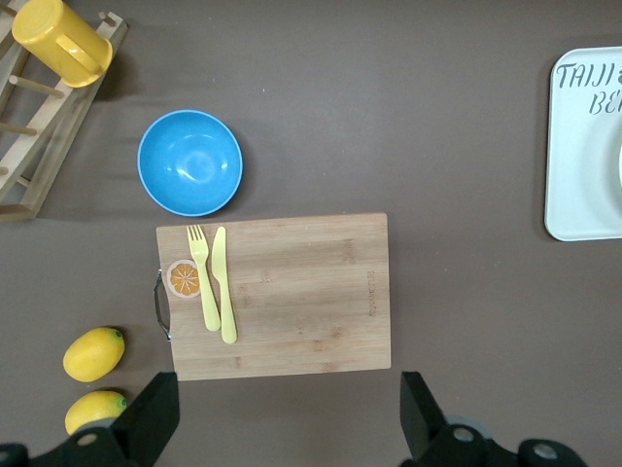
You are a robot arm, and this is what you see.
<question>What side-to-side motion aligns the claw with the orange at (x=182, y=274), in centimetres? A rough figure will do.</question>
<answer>It comes to 18 cm to the left.</answer>
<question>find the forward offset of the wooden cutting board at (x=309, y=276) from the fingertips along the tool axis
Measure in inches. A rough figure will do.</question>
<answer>15 in forward.</answer>
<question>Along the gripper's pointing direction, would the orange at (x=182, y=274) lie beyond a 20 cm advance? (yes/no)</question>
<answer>yes</answer>
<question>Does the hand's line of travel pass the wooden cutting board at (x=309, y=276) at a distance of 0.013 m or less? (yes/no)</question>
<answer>no</answer>
